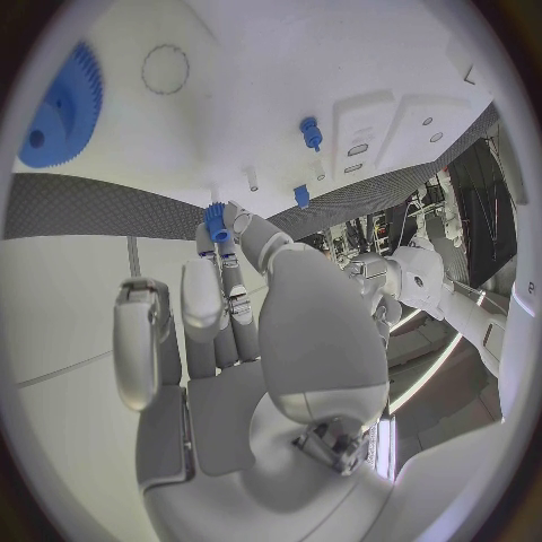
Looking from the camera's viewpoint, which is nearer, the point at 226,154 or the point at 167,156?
the point at 167,156

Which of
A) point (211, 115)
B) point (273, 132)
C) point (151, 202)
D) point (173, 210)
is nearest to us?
point (211, 115)

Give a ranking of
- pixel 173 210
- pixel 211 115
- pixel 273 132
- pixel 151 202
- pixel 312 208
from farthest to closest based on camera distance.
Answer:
pixel 312 208, pixel 173 210, pixel 151 202, pixel 273 132, pixel 211 115

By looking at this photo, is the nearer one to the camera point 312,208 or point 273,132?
point 273,132

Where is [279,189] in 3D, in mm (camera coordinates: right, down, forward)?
(19, -90, 196)

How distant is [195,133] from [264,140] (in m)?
0.055

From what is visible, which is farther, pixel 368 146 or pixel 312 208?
pixel 312 208

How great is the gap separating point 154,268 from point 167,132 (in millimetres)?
966

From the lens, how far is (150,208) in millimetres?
137

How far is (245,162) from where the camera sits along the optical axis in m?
0.127

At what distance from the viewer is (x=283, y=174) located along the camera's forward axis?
16.4 centimetres

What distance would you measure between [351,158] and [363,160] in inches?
0.93

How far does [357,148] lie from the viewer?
0.123m

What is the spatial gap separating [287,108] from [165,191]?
123 millimetres

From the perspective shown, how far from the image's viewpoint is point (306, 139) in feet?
0.327

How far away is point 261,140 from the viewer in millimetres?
107

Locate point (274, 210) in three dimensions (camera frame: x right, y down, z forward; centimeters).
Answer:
(1.6, -8.7, 26.5)

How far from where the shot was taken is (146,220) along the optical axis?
153mm

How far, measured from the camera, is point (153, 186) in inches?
4.24

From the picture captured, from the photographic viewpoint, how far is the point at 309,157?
0.465 ft

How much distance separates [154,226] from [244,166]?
0.143 m

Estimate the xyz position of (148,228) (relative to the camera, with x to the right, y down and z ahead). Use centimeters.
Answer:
(-16.3, -4.8, 17.2)

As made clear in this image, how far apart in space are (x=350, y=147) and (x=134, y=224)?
0.258 m
